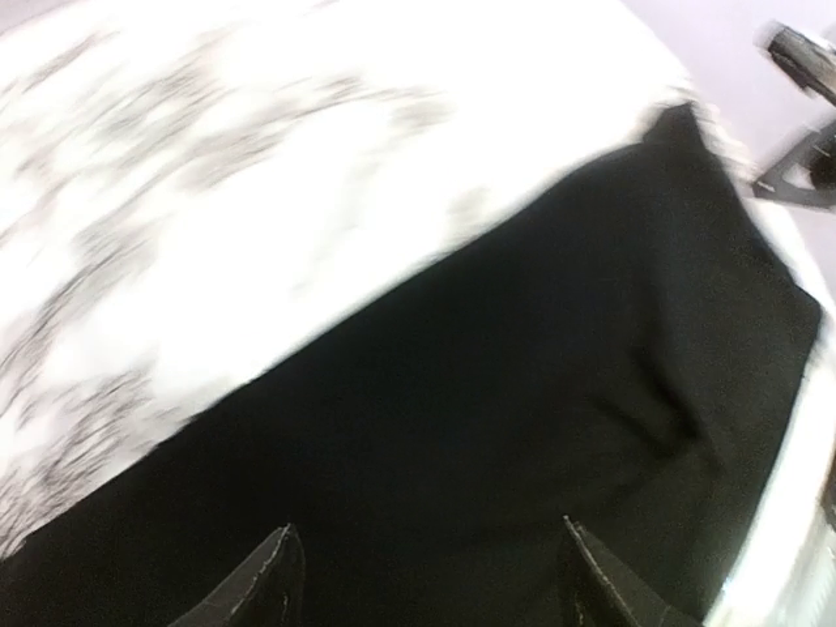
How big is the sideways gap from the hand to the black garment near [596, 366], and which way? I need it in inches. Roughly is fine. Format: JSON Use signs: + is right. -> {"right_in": 4}
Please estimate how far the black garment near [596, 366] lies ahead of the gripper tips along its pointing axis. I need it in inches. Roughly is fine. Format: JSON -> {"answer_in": 5}
